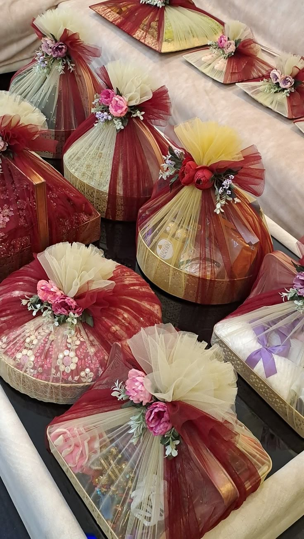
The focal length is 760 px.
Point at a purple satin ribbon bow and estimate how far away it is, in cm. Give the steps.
Pixel: (268, 350)
Edge pixels: (265, 375), (279, 328)
Apparent size = sqrt((279 - 265)^2 + (375 - 328)^2) = 49 px
Physical size ≈ 10.6 cm
Depth = focal length * physical size / apparent size = 760 * 10.6 / 49 = 164.4 cm
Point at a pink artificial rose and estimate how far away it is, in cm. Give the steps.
Pixel: (75, 446)
Edge pixels: (55, 430), (91, 459)
Apparent size = sqrt((91 - 55)^2 + (459 - 430)^2) = 46 px
Physical size ≈ 8.8 cm
Depth = focal length * physical size / apparent size = 760 * 8.8 / 46 = 145.4 cm
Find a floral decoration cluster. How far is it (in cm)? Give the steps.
Pixel: (147, 411)
Edge pixels: (117, 380), (176, 455)
Apparent size = sqrt((176 - 117)^2 + (455 - 380)^2) = 95 px
Physical size ≈ 17.4 cm
Depth = focal length * physical size / apparent size = 760 * 17.4 / 95 = 139.2 cm
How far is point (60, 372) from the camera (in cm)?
156.6
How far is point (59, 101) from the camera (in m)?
2.23
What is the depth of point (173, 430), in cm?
137.9
